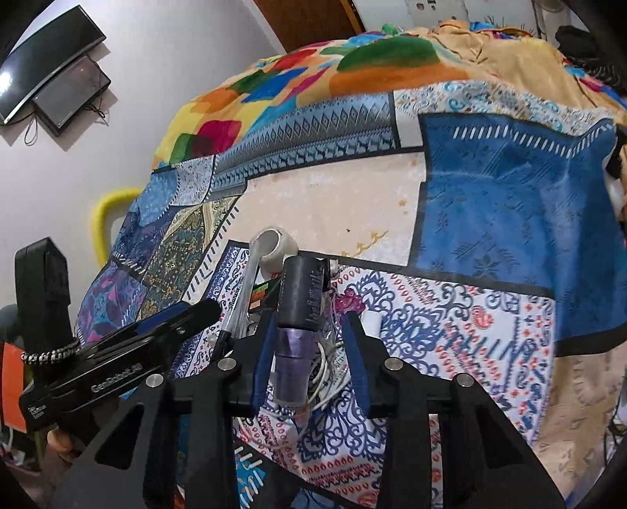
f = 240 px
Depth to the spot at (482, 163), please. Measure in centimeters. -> Around 18.5 centimeters.
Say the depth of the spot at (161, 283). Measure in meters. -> Around 0.304 meters.
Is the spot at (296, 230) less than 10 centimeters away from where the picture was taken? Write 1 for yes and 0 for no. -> 0
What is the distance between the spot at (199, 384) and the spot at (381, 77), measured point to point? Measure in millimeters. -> Around 345 millimeters.
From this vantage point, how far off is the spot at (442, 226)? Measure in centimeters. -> Around 16.4 centimeters.
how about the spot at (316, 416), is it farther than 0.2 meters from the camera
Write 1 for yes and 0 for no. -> 0
